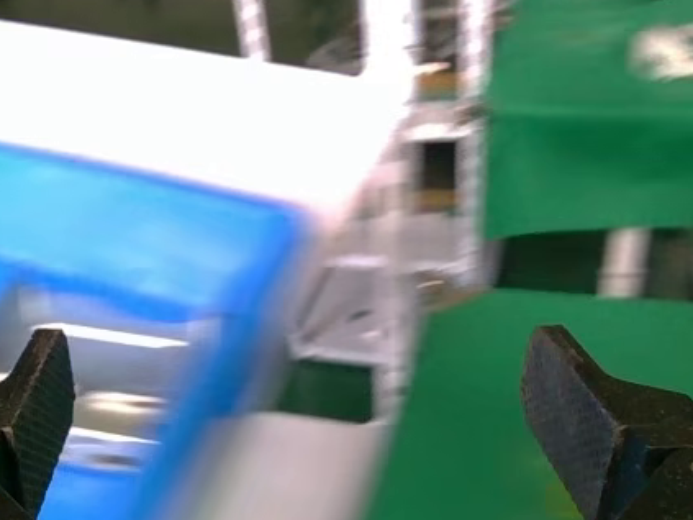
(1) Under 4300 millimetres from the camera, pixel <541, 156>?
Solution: Yes
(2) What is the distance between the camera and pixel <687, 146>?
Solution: 164.0 centimetres.
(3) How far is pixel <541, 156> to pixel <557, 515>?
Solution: Looks like 120.9 centimetres.
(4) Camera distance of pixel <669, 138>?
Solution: The depth is 164.5 centimetres.
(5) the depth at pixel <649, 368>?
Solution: Pixel <649, 368> sits about 79.2 centimetres away.
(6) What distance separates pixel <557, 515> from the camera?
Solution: Estimated at 63.7 centimetres.
